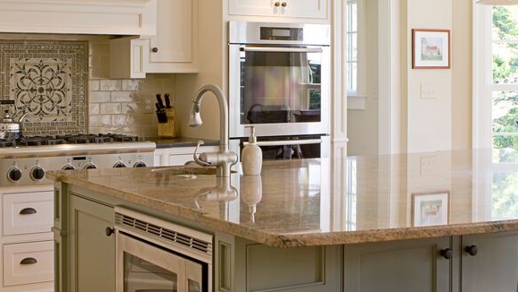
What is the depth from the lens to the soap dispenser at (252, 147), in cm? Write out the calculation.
Edge pixels: (251, 125), (251, 175)
Actual size across the view ≈ 18.5 cm
Size in the image = 175 - 125 = 50 px
Focal length ≈ 830 px
Depth = focal length * actual size / size in the image = 830 * 18.5 / 50 = 307.1 cm
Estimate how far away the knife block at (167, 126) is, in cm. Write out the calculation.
Edge pixels: (167, 108), (167, 138)
Actual size across the view ≈ 20.2 cm
Size in the image = 138 - 108 = 30 px
Depth = focal length * actual size / size in the image = 830 * 20.2 / 30 = 558.9 cm
